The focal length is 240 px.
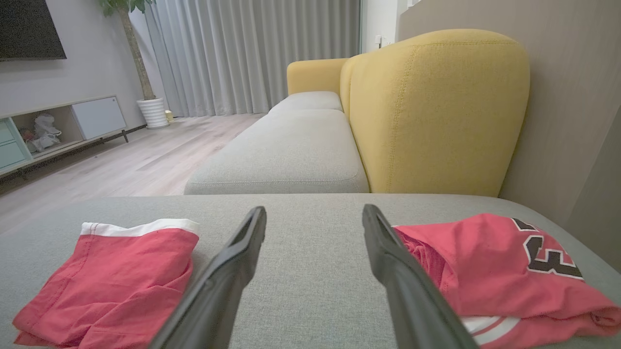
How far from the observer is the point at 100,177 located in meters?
1.705

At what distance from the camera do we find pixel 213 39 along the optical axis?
3334 mm

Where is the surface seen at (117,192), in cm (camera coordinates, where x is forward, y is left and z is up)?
(145.7, 120.1, 0.7)

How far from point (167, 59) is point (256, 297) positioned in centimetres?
435.1

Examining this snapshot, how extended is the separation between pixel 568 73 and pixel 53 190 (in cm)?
250.9

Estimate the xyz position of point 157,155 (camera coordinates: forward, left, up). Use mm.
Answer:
(2073, 1340, 333)

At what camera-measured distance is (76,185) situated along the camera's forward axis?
1601 mm

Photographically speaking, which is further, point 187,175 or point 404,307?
point 187,175

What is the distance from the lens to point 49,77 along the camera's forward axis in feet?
6.714

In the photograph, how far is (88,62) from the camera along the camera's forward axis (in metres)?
2.408

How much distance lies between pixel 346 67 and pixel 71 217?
1803 millimetres

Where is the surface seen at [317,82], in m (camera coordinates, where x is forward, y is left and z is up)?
(2.691, -0.069, 1.258)

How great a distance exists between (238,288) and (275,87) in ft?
12.917

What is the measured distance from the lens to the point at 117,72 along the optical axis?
2.777 meters

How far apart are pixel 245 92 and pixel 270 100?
15.64 inches

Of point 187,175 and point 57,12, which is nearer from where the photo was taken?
point 187,175

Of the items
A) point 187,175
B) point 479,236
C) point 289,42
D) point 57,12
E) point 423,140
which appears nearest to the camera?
point 479,236

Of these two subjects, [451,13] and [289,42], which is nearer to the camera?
[451,13]

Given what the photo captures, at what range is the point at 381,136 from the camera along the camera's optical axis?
0.604 m

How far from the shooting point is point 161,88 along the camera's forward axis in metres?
3.597

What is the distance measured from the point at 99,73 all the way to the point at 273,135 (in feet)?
9.567

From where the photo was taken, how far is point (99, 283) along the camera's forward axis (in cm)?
25.7

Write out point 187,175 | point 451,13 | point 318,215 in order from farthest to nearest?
point 187,175 → point 451,13 → point 318,215
